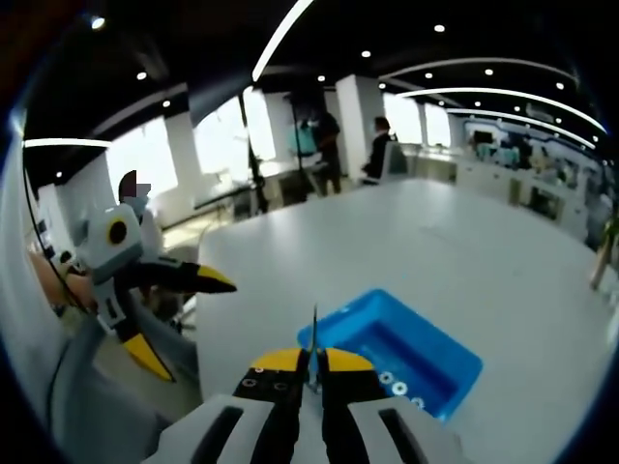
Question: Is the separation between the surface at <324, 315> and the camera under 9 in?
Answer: No

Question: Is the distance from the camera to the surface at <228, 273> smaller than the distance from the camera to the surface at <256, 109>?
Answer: Yes

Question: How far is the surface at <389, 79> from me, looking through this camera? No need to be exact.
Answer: 113 in

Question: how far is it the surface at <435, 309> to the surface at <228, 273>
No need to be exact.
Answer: 16 in

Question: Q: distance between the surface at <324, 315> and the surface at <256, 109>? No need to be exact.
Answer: 172 in

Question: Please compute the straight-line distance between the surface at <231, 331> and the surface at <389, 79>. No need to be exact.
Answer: 183 in

